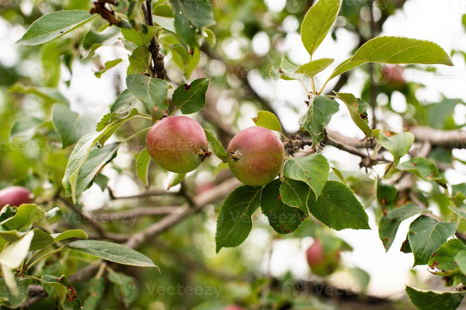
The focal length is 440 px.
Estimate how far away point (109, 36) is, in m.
0.32
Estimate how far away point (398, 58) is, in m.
0.33
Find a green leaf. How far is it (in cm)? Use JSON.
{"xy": [394, 53], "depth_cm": 32.2}
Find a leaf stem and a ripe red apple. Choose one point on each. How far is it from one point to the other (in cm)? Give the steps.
Leaf stem: pixel (45, 257), depth ≈ 35.4 cm
Ripe red apple: pixel (177, 144), depth ≈ 30.9 cm
Gap across the image ≈ 14.3 cm
Depth gap = 35.4 - 30.9 = 4.5 cm
Straight-line distance = √(gap across the image² + depth gap²) = √(14.3² + 4.5²) = 15.0 cm
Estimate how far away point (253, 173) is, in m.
0.32
